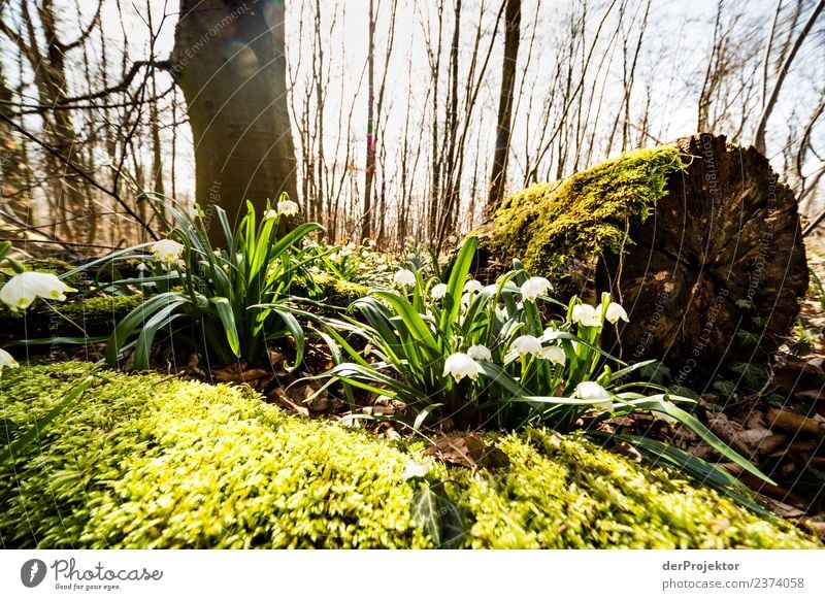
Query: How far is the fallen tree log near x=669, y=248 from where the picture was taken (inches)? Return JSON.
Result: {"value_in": 26.1}
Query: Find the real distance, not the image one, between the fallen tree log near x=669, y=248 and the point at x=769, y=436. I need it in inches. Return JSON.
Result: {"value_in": 12.4}
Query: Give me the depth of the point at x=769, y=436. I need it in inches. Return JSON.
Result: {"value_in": 22.1}
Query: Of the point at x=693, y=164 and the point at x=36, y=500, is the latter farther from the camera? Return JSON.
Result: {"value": false}
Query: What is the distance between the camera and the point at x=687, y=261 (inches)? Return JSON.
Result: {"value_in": 26.1}
